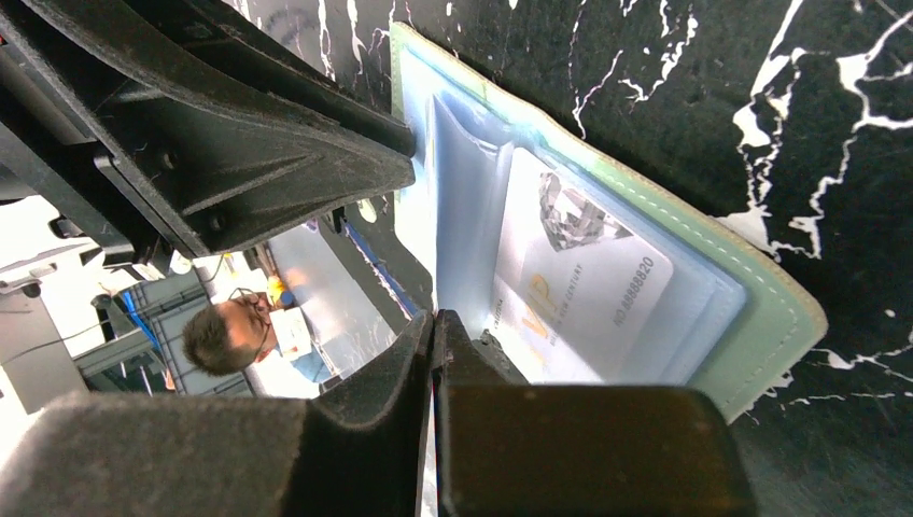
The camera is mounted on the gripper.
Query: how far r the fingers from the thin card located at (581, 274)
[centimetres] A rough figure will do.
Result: 5 centimetres
